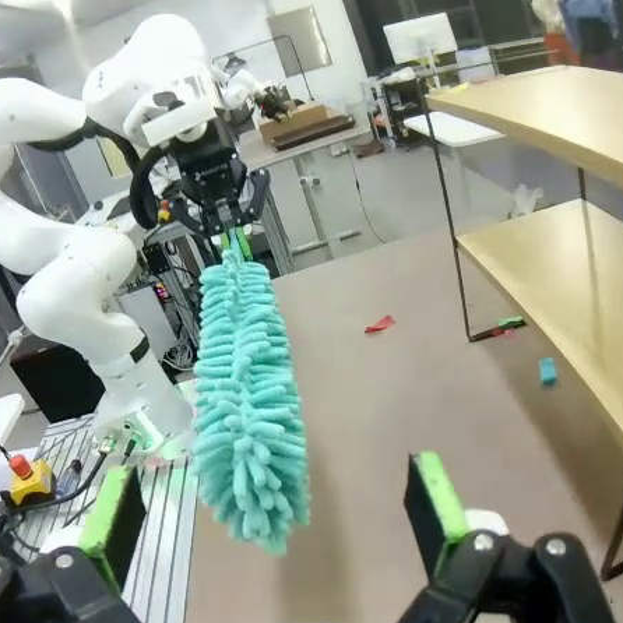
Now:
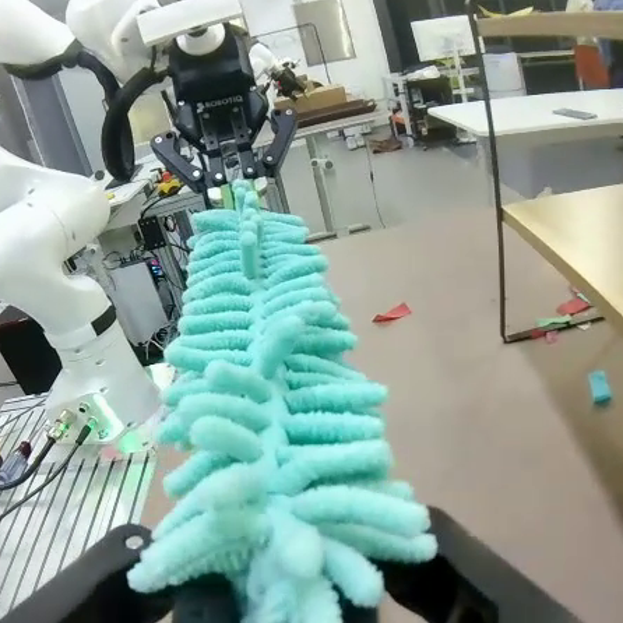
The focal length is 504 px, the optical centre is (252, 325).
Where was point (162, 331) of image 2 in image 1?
[173, 350]
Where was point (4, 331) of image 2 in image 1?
[25, 363]
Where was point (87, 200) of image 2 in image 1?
[117, 247]
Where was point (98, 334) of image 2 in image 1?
[136, 362]
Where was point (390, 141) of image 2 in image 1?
[372, 145]
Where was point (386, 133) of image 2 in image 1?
[368, 138]
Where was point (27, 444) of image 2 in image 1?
[77, 462]
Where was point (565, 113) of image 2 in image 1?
hidden
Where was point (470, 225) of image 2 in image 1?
[443, 240]
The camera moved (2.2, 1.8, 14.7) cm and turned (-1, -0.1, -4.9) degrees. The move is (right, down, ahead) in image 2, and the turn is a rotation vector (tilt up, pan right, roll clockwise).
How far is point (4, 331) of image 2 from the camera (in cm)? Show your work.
Match in image 1: (25, 363)
Lens distortion: too large to triangulate
Depth ~ 208.8 cm
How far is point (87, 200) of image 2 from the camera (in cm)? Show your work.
Match in image 1: (117, 247)
Lens distortion: too large to triangulate
Depth ~ 70.5 cm
